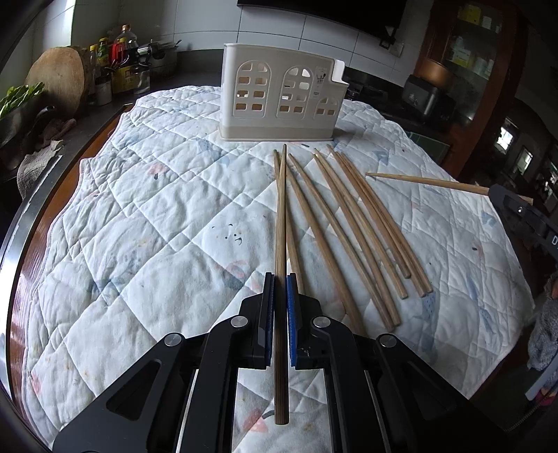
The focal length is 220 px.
how far is pixel 317,89 from pixel 416,280 in real life
Tell me briefly.
distance from pixel 416,280 to pixel 317,89 is roughly 27.6 centimetres
Which object lies further away from the lens, pixel 416,280 or pixel 143,297? Tell me briefly.
Of pixel 416,280 and pixel 143,297, the one with the larger depth is pixel 416,280.
What is the depth value of pixel 317,89? Tell me briefly.
Measured from the camera, pixel 317,89 is 26.4 centimetres away.
Camera-to-pixel 197,127 range? Tell me briefly.
From the viewpoint of this photo, pixel 197,127 is 31.8 centimetres away.
Report the point-to-point distance between pixel 114,256 and pixel 197,127. Tell me briefly.
The distance from pixel 114,256 to pixel 197,127 is 25.9 centimetres.
Give an estimate of the distance between pixel 244,58 and pixel 350,69. Tell me briefly.
Pixel 350,69 lies at a distance from pixel 244,58 of about 115.7 centimetres.
Is pixel 350,69 less than 59 centimetres from the camera? (Y/N)
N.
i need the depth for pixel 114,256
Tell me briefly.
Pixel 114,256 sits 14.6 centimetres from the camera.
